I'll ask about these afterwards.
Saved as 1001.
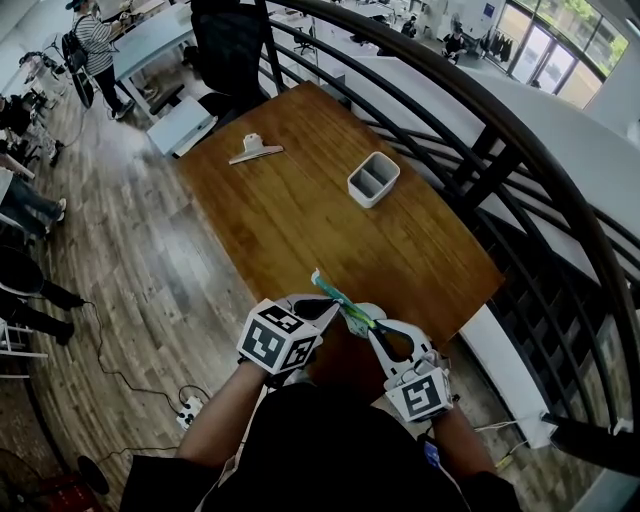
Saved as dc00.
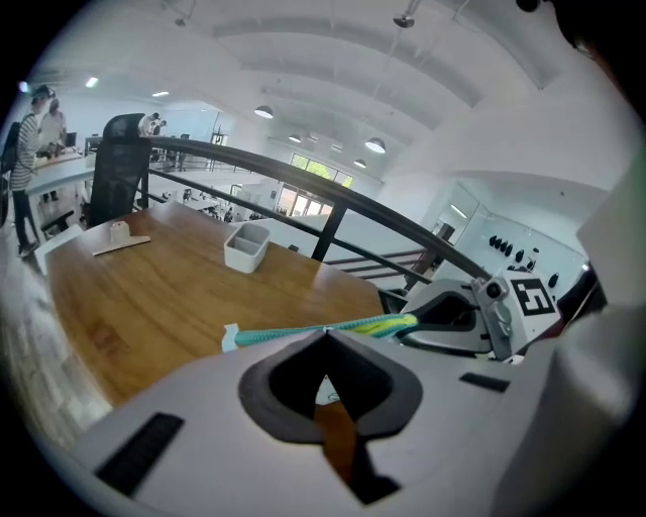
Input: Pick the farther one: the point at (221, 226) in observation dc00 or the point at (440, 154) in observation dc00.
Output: point at (440, 154) in observation dc00
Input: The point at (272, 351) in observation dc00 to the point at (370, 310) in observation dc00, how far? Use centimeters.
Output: 42.9
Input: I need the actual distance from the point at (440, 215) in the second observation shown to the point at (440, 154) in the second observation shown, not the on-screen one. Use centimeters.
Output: 134.1
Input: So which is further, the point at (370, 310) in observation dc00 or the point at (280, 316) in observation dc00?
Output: point at (370, 310) in observation dc00
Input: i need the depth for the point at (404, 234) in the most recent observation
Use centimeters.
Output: 61.9
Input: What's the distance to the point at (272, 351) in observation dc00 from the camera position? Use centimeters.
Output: 6.8
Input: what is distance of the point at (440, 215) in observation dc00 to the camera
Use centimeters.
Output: 273.8
